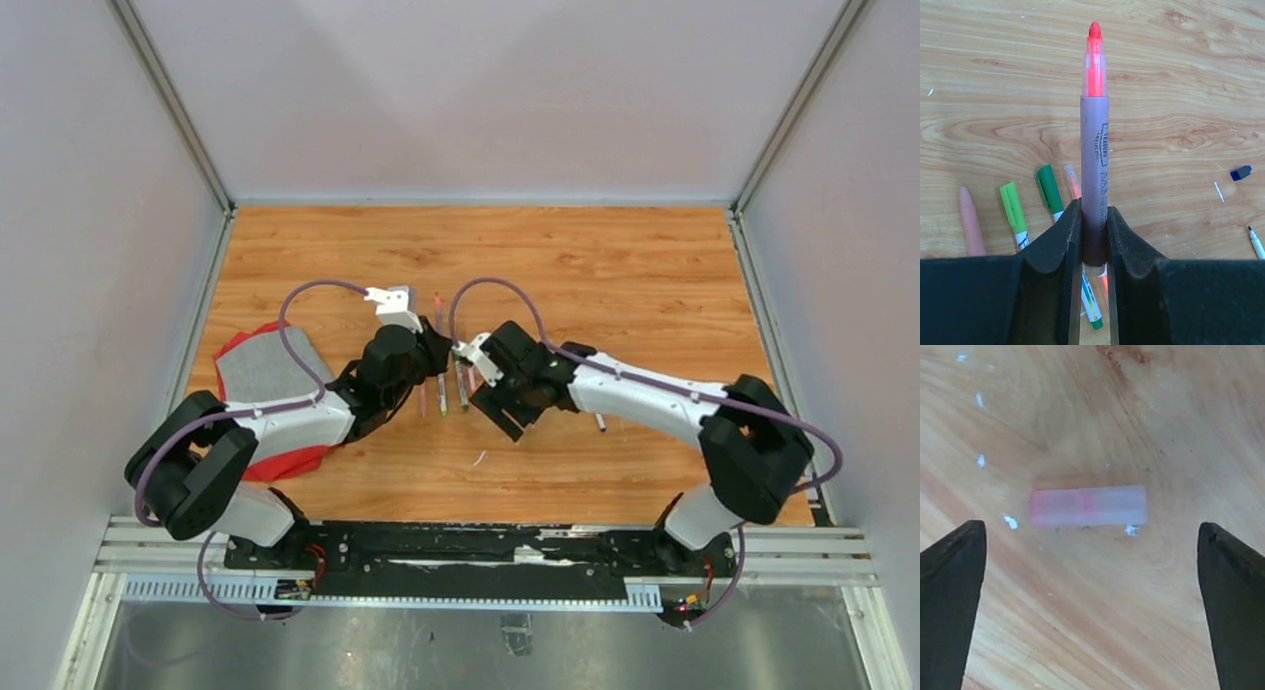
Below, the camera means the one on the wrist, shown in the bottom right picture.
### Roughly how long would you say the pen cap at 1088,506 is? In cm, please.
Estimated 4.1 centimetres.

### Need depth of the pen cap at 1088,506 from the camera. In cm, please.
Close to 17.4 centimetres.

